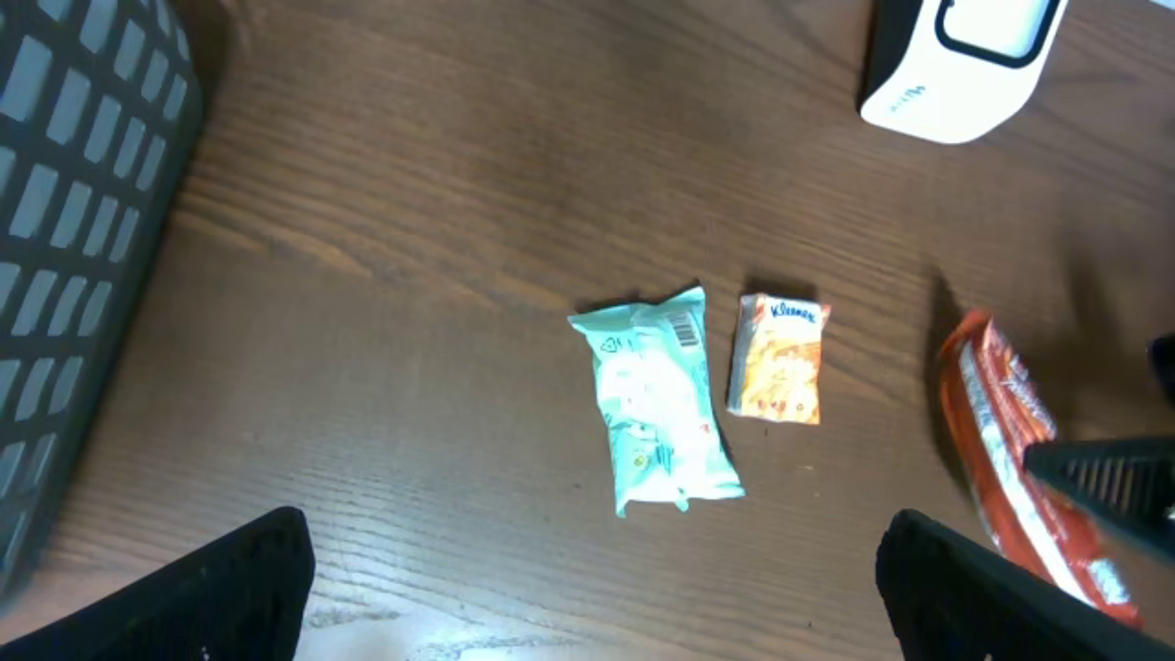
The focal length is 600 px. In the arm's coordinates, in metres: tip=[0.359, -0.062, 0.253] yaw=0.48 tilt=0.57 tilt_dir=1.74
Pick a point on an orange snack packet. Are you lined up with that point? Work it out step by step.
Orange snack packet: pixel (773, 393)
Going straight down, the gripper lands at: (501, 425)
Offset right in the picture ≈ 0.155 m
Offset up in the picture ≈ 0.021 m
Picture right, in the arm's axes = (cos(yaw), sin(yaw)) = (cos(0.48), sin(0.48)) = (0.887, 0.462)
Picture up, in the arm's axes = (-sin(yaw), cos(yaw)) = (-0.462, 0.887)
Move = offset right · picture right + offset up · picture up = 0.155 · (0.887, 0.462) + 0.021 · (-0.462, 0.887) = (0.128, 0.090) m
Goal = tip + move = (0.359, -0.062) + (0.128, 0.090) = (0.487, 0.028) m
Length of the move = √(0.128² + 0.090²) = 0.156 m
Lined up (within 0.02 m)? 0.156 ≥ 0.02, so no
